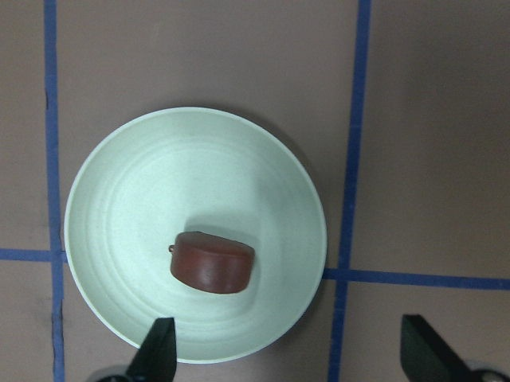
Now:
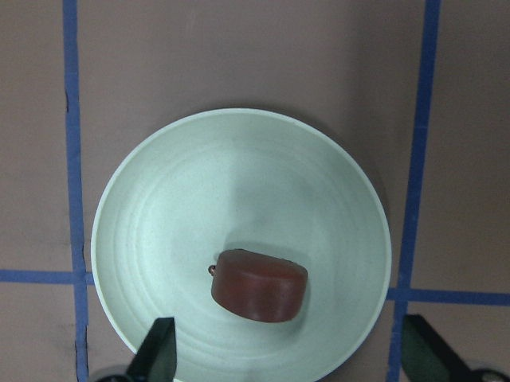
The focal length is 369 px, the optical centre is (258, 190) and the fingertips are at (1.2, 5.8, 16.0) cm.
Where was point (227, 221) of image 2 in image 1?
[186, 207]
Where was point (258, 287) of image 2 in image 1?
[212, 264]
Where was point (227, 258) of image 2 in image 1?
[184, 238]
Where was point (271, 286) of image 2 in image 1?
[223, 263]
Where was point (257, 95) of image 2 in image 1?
[212, 97]
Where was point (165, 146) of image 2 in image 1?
[130, 139]
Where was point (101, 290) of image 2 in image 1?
[74, 267]
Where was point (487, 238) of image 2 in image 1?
[417, 226]
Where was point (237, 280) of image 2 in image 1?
[194, 258]
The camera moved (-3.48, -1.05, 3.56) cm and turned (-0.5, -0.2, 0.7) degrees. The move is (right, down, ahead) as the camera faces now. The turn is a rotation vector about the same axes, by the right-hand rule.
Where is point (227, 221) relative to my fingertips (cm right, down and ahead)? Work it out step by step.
In image 1: (186, 207)
Lens distortion: small
Without the rotation = (186, 207) rotated by (0.5, 0.2, -0.7) degrees = (188, 205)
Disparity in x = 188 - 227 = -39 px
Pixels from centre = 188 - 258 = -70 px
Depth = (focal length * move right - pixels from centre * move ahead) / disparity = (369 * (-3.48) - (-70) * 3.56) / (-39) = (-1284.12 - (-249.2)) / (-39) = -1034.92 / (-39) = 26.5 cm
Right of the camera = (x - centre x) * depth / focal length = (227 - 258) * 26.5 / 369 = -2.2 cm
Down from the camera = (y - centre y) * depth / focal length = (221 - 190) * 26.5 / 369 = 2.2 cm
From the fingertips = (right, down, depth) - fingertips = (-2.2, 2.2, 26.5) - (1.2, 5.8, 16.0) = (-3.4, -3.6, 10.5) cm
Is that point where the fingertips would close? no
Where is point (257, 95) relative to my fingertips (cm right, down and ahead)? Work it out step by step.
In image 1: (212, 97)
Lens distortion: small
Without the rotation = (212, 97) rotated by (0.5, 0.2, -0.7) degrees = (212, 94)
Disparity in x = 212 - 257 = -45 px
Pixels from centre = 212 - 258 = -46 px
Depth = (focal length * move right - pixels from centre * move ahead) / disparity = (369 * (-3.48) - (-46) * 3.56) / (-45) = (-1284.12 - (-163.76)) / (-45) = -1120.36 / (-45) = 24.9 cm
Right of the camera = (x - centre x) * depth / focal length = (257 - 258) * 24.9 / 369 = -0.1 cm
Down from the camera = (y - centre y) * depth / focal length = (95 - 190) * 24.9 / 369 = -6.4 cm
From the fingertips = (right, down, depth) - fingertips = (-0.1, -6.4, 24.9) - (1.2, 5.8, 16.0) = (-1.3, -12.2, 8.9) cm
Is that point where the fingertips would close? no
